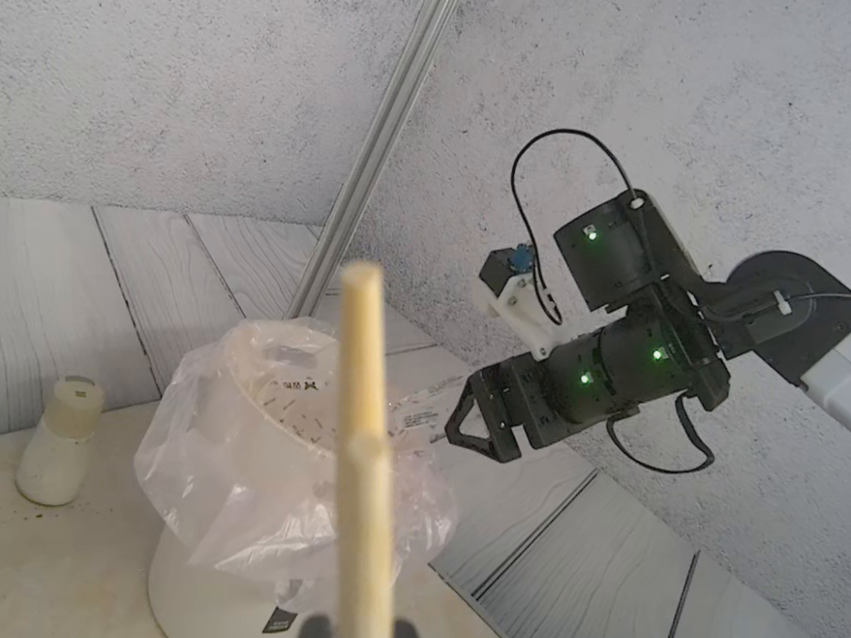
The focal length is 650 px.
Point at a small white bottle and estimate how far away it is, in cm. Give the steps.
Location: (61, 439)
Edges: (40, 504), (83, 377)
Size in the image = sqrt((83 - 40)^2 + (504 - 377)^2) = 134 px
Actual size ≈ 12.3 cm
Depth = focal length * actual size / size in the image = 650 * 12.3 / 134 = 59.7 cm
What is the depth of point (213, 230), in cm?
80.0
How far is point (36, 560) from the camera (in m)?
0.578
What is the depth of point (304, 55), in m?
0.766
